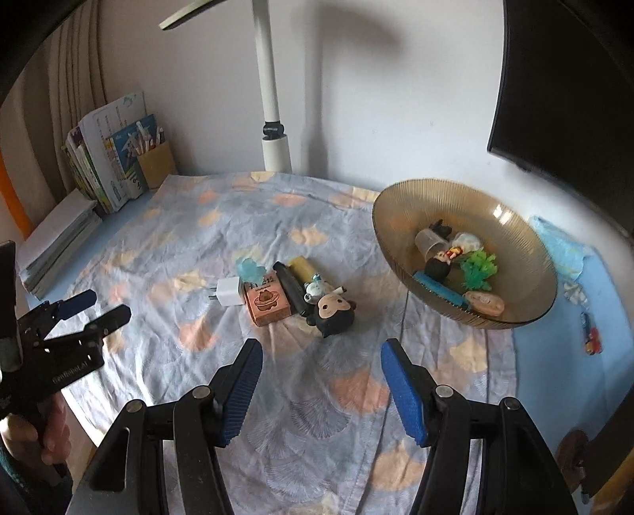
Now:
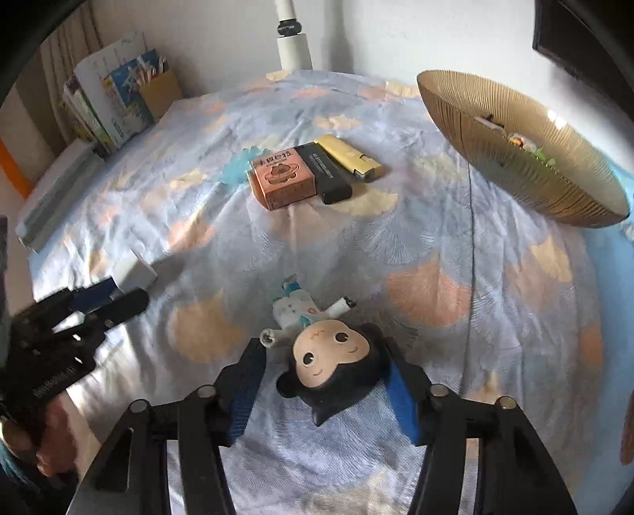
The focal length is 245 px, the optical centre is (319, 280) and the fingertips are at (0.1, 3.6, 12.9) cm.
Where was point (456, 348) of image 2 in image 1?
[375, 427]
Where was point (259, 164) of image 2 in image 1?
[249, 288]
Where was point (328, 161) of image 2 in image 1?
[299, 289]
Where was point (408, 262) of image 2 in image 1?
[348, 372]
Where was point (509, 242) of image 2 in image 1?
[429, 349]
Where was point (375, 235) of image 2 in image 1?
[327, 352]
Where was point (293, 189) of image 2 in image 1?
[275, 315]
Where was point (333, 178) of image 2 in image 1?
[302, 305]
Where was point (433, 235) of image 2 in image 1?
[368, 351]
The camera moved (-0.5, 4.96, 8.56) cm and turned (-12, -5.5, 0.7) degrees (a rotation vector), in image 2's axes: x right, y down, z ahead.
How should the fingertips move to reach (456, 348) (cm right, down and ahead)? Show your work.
Match in image 1: (375, 427)
Lens distortion: too large to triangulate
Estimated depth ≈ 11.3 cm
Right of the camera ≈ 7.4 cm
Down from the camera ≈ 3.7 cm
Offset = (right, down, depth) - fingertips = (7.4, 3.7, 11.3) - (0.1, 3.6, 12.9) = (7.3, 0.1, -1.6) cm
Would closing now pinch that exact spot? no
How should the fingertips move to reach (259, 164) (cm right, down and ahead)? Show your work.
Match in image 1: (249, 288)
Lens distortion: too large to triangulate
Estimated depth ≈ 18.0 cm
Right of the camera ≈ -4.9 cm
Down from the camera ≈ -9.5 cm
Offset = (right, down, depth) - fingertips = (-4.9, -9.5, 18.0) - (0.1, 3.6, 12.9) = (-5.0, -13.1, 5.1) cm
Would closing now pinch that exact spot? no
